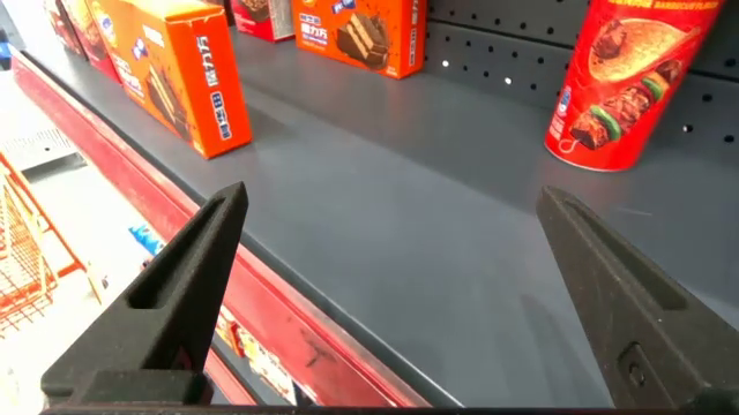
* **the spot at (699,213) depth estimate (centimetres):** 26
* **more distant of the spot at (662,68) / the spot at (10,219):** spot at (10,219)
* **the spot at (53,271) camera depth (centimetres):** 64
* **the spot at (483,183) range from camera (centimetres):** 27
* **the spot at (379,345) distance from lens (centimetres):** 18
